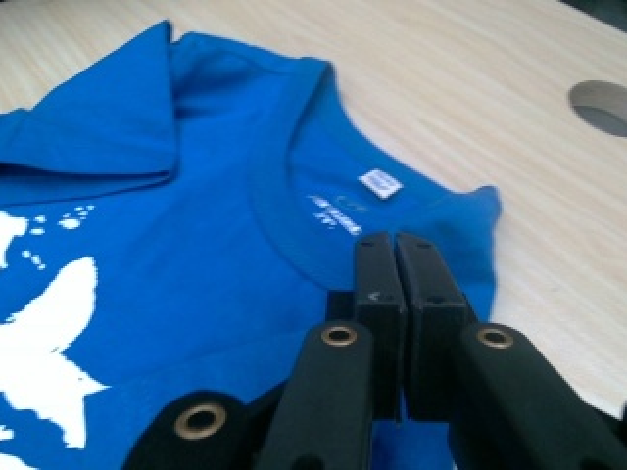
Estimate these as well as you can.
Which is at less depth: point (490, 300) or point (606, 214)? point (490, 300)
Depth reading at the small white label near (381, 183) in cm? 18.2 centimeters
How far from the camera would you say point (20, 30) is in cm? 25.7 centimeters
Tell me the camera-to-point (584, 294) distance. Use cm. 15.6 centimeters
